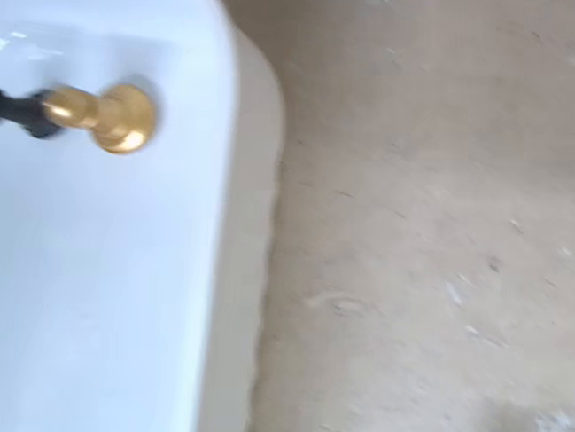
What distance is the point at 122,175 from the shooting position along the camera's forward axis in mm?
263

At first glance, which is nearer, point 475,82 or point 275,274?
point 475,82

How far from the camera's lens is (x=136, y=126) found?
249 millimetres

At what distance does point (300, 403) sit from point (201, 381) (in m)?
0.070

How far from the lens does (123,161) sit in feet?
0.863

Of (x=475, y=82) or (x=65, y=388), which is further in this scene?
(x=65, y=388)

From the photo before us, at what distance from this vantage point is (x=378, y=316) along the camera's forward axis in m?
0.226

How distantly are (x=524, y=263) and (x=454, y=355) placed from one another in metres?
0.041

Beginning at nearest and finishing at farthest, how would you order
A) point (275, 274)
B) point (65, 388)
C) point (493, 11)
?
point (493, 11)
point (275, 274)
point (65, 388)

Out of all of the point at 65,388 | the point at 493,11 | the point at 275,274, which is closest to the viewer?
the point at 493,11

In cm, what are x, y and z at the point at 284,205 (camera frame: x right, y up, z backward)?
(0.1, 0.4, -24.0)

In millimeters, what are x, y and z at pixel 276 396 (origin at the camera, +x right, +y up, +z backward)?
(-1, -62, -241)

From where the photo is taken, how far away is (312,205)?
0.236m

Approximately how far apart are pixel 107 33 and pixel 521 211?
0.581ft

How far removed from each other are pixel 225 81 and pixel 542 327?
0.434ft

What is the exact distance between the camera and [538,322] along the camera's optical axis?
204mm

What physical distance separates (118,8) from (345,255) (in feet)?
0.404

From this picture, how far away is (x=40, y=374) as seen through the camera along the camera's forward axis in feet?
0.904

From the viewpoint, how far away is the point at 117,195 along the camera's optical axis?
264 millimetres

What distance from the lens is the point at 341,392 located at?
23.1 centimetres

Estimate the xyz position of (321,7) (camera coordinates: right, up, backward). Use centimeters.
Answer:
(1.4, 7.7, -23.6)

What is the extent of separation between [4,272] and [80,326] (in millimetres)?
38
